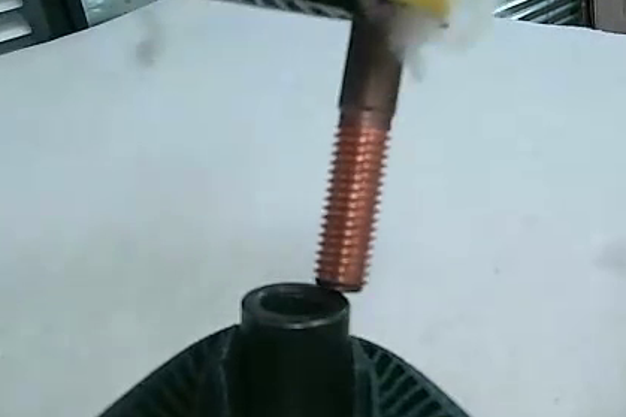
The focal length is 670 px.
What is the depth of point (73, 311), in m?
0.246
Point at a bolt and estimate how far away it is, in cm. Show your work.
Location: (356, 202)
Opposite edges: (337, 289), (380, 26)
Apparent span = sqrt((380 - 337)**2 + (289 - 26)**2) = 266 px
Actual span ~ 4.5 cm
Distance = focal length * actual span / apparent span = 670 * 4.5 / 266 = 11.3 cm
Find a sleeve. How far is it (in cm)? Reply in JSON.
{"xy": [293, 402], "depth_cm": 11.4}
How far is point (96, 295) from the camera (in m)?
0.253
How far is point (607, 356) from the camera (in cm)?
19.7
